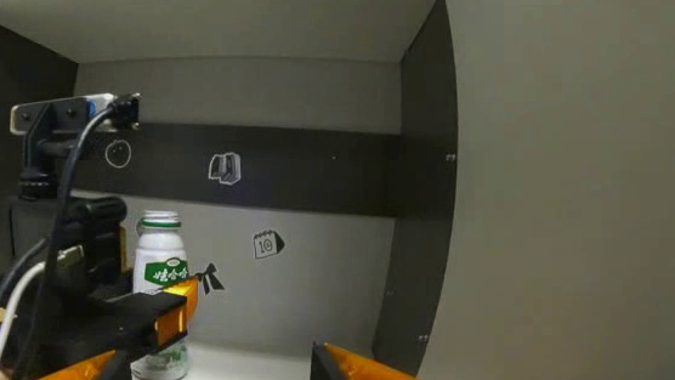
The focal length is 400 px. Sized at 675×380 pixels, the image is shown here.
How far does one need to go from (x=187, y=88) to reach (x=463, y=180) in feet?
1.342

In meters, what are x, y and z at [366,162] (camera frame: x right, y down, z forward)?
(0.038, -0.040, 0.499)

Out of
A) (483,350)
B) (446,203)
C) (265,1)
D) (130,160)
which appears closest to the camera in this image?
(483,350)

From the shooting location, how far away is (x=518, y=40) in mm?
156

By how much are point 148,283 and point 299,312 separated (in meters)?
0.230

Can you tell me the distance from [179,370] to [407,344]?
9.31 inches

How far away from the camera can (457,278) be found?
0.224 m

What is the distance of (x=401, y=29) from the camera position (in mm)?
396

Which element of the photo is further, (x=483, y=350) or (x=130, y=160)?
(x=130, y=160)

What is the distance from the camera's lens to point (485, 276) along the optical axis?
188 mm

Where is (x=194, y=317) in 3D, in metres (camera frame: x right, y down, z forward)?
(-0.188, 0.206, 0.488)

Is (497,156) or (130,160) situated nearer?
(497,156)

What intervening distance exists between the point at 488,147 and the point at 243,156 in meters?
0.356

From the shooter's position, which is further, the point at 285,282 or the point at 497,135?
the point at 285,282

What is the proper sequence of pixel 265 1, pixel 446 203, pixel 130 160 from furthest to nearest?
pixel 130 160
pixel 265 1
pixel 446 203

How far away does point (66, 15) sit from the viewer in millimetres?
313

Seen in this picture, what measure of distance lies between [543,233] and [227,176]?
418mm

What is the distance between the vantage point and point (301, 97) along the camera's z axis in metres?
0.497

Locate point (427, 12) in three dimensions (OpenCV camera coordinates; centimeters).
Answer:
(10.3, -19.3, 34.6)

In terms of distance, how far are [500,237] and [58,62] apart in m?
0.592

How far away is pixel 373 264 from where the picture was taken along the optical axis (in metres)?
0.501

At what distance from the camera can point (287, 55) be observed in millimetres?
490

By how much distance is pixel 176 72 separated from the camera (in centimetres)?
48.8
